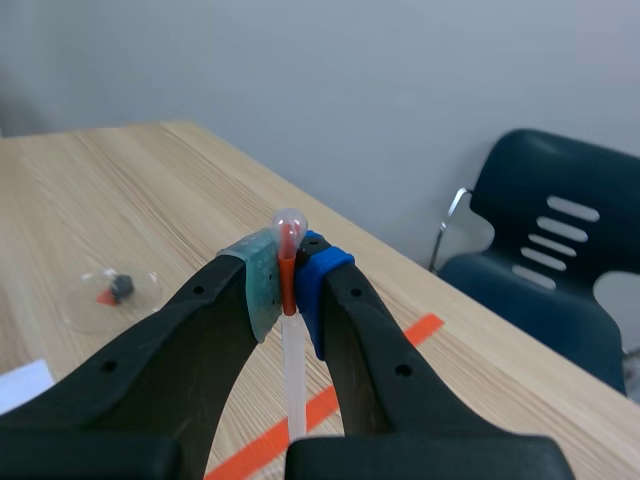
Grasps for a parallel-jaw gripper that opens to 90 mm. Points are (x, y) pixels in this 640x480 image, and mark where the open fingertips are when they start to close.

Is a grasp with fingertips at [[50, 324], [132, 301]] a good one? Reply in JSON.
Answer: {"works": false, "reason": "slips"}

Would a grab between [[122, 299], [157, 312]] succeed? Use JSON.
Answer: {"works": false, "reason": "finger_hits_object"}

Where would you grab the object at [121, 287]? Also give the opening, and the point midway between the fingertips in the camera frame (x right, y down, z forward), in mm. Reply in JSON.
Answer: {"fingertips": [[106, 287], [138, 301]], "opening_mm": 39, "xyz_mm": [-200, 55, 381]}

